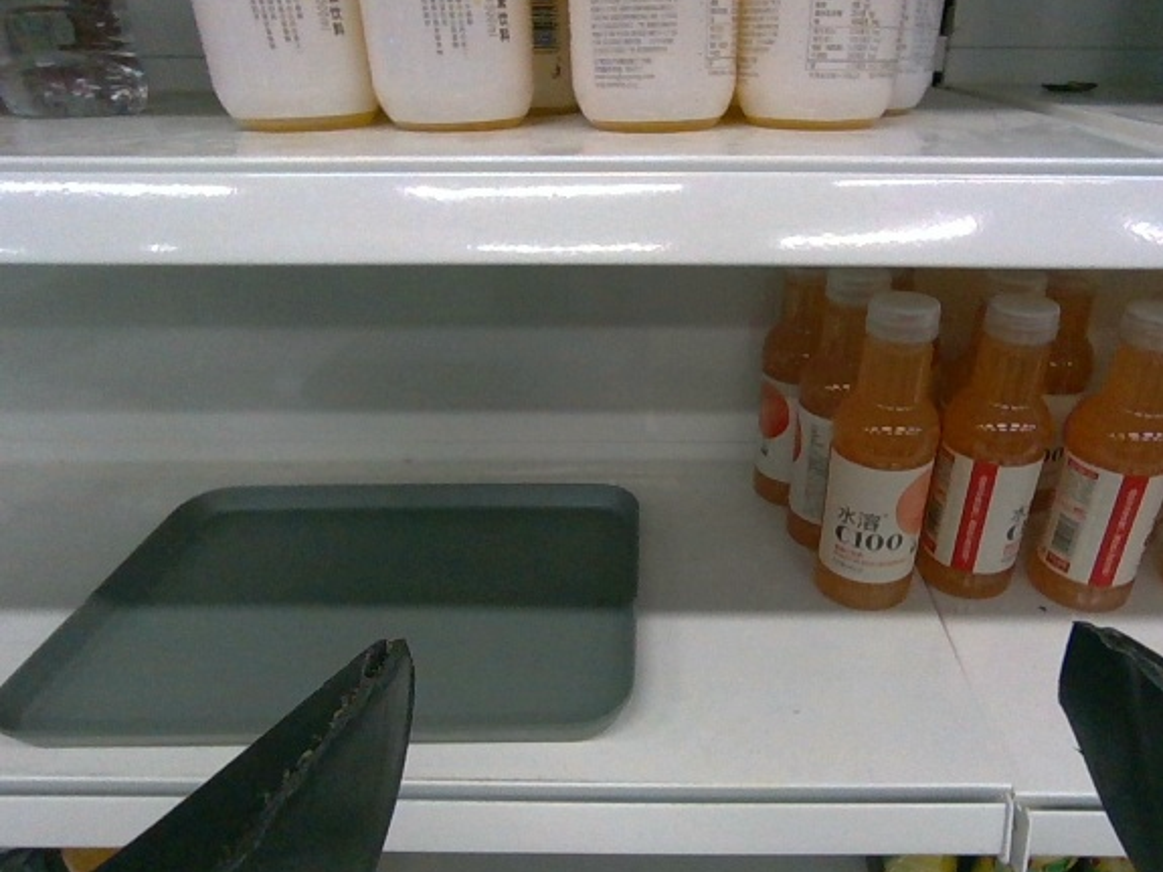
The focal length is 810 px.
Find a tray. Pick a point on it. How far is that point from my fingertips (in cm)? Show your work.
Where the fingertips would meet: pixel (734, 662), depth ≈ 10.1 cm
Tray: pixel (547, 634), depth ≈ 48.7 cm
Forward = object depth - fingertip depth = 48.7 - 10.1 = 38.6 cm
Right of the fingertips ≈ -7.8 cm
Down from the fingertips ≈ 7.0 cm
Distance = √(forward² + right² + down²) = √(38.6² + (-7.8)² + 7.0²) = 40.0 cm
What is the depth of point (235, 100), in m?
0.312
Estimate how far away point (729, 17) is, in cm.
29.2
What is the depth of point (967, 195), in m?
0.243
